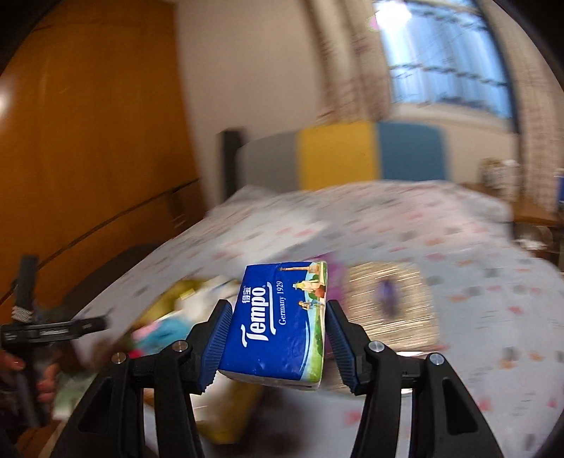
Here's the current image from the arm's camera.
How far back from the lens is the blue tissue pack at pixel 280,322? Tell me briefly. Close to 10.1 centimetres.
Can you see whether the spot at 251,353 or the spot at 349,416 is farther from the camera? Tell me briefly. The spot at 349,416, by depth.
camera distance: the spot at 415,85 less than the spot at 202,123? Return a boolean. True
How far does the camera sit from the spot at 295,245? Answer in a sentence. The camera is 60.3 centimetres from the spot at 295,245.
From this vantage point, how far off is the spot at 133,276? Answer in a sentence. Its depth is about 62.5 centimetres.
So how far away from us is the spot at 409,95 in this picture? Answer in a sentence. The spot at 409,95 sits about 88.9 centimetres away.
